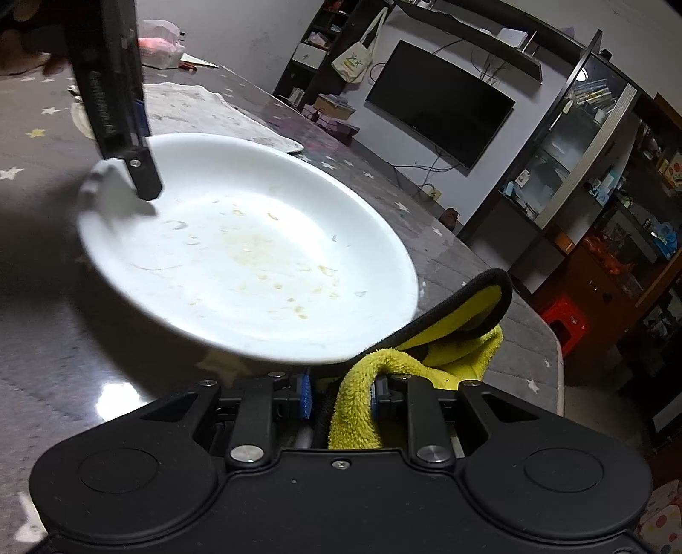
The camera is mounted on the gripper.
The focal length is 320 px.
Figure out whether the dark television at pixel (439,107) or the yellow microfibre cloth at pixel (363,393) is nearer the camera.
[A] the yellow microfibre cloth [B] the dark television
A
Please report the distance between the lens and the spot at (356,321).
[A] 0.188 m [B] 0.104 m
A
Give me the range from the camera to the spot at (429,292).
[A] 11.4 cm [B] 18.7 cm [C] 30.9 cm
C
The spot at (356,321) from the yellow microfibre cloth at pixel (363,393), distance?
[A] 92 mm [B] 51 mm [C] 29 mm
A
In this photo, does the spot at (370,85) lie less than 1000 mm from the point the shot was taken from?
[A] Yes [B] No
B
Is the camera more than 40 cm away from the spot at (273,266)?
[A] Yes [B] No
B
